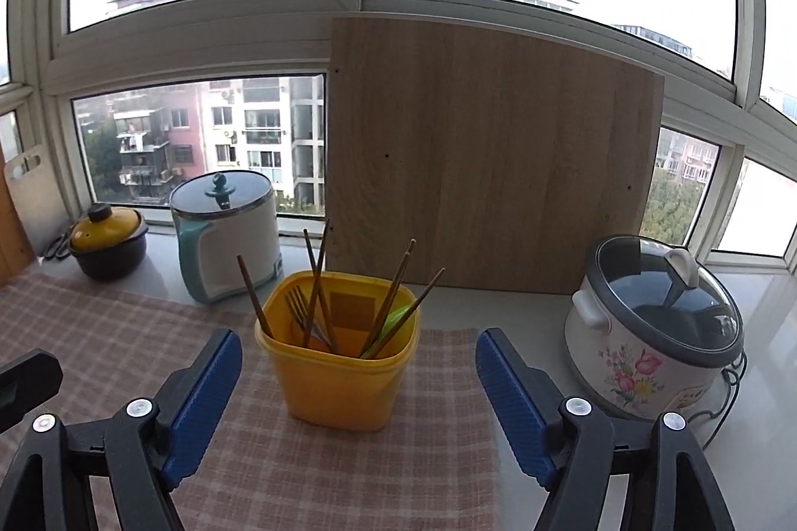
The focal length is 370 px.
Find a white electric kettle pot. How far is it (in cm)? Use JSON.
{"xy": [225, 234], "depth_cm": 49.0}
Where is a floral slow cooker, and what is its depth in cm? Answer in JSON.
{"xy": [657, 345], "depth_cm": 27.2}
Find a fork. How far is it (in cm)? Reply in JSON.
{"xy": [301, 310], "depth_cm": 38.5}
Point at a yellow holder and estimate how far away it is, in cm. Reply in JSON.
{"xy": [341, 363], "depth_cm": 28.2}
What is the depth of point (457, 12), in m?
0.490
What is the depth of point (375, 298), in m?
0.382
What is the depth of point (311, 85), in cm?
60.0
